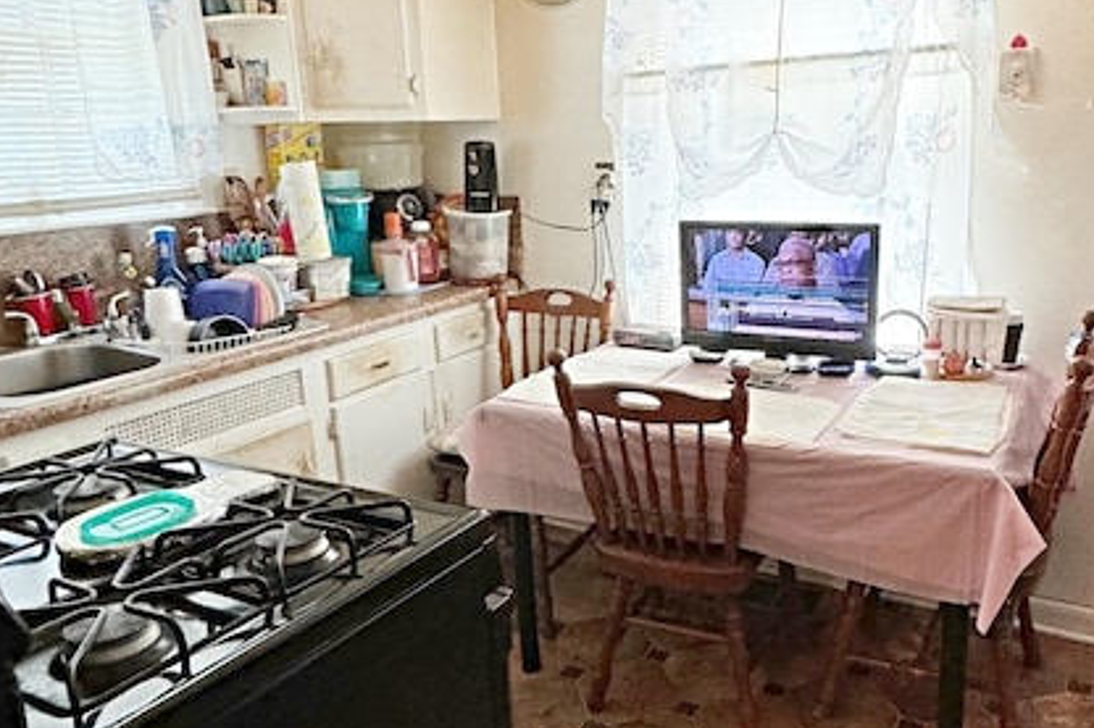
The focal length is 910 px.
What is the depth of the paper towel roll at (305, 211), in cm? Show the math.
Edges: (294, 161), (311, 262)
True size ≈ 31.8 cm
Size in pixels = √((311 - 294)² + (262 - 161)²) = 102 px
Distance from the camera = focal length × true size / size in pixels = 910 × 31.8 / 102 = 283.7 cm
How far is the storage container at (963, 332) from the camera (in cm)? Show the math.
Edges: (926, 324), (1009, 324)
True size ≈ 20.5 cm
Size in pixels = 1009 - 926 = 83 px
Distance from the camera = focal length × true size / size in pixels = 910 × 20.5 / 83 = 224.8 cm
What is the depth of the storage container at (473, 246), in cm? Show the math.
Edges: (477, 212), (477, 285)
True size ≈ 24.7 cm
Size in pixels = 285 - 212 = 73 px
Distance from the camera = focal length × true size / size in pixels = 910 × 24.7 / 73 = 307.9 cm
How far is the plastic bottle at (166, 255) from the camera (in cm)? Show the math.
Edges: (166, 225), (169, 286)
True size ≈ 17.4 cm
Size in pixels = √((169 - 166)² + (286 - 225)²) = 61 px
Distance from the camera = focal length × true size / size in pixels = 910 × 17.4 / 61 = 259.6 cm
